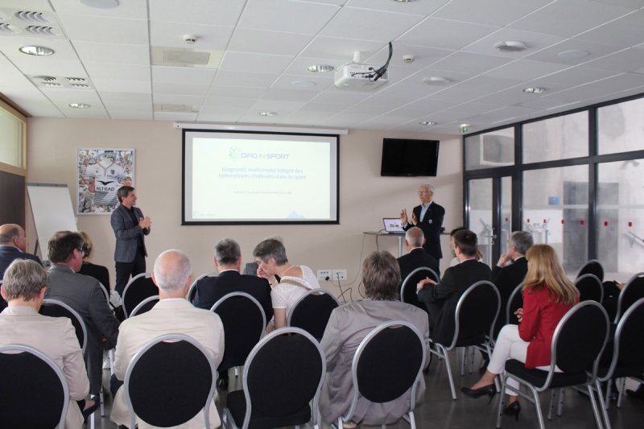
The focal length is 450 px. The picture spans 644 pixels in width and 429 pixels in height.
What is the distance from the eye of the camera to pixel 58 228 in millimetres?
6082

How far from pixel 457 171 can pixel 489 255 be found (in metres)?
1.66

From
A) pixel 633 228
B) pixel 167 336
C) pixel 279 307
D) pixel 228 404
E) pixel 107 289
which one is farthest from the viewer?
pixel 633 228

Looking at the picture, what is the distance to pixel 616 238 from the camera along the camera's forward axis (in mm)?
5527

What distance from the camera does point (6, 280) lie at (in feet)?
6.73

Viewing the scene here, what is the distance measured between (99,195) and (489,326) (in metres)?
5.67

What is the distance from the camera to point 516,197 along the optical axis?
707 cm

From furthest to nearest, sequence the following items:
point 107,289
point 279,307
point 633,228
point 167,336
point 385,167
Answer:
1. point 385,167
2. point 633,228
3. point 107,289
4. point 279,307
5. point 167,336

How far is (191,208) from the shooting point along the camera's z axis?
7.02 meters

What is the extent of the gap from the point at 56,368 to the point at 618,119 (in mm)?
6216

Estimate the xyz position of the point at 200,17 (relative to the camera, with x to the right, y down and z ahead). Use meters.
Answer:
(-0.86, -1.41, 3.21)

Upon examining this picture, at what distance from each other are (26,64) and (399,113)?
4.43 meters

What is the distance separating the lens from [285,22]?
3.31 m

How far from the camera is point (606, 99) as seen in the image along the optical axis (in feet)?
18.0

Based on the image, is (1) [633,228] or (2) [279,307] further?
(1) [633,228]

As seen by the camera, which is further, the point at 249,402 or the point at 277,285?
the point at 277,285

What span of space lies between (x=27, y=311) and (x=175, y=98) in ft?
13.3

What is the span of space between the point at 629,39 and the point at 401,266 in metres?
2.60

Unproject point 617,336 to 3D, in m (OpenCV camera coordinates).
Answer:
(1.81, 0.74, 2.75)

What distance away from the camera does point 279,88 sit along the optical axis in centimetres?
511

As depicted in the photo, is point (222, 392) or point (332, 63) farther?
point (332, 63)

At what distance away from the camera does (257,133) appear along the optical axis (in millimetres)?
7246

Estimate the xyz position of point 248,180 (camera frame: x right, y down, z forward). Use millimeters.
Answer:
(-1182, -543, 7238)
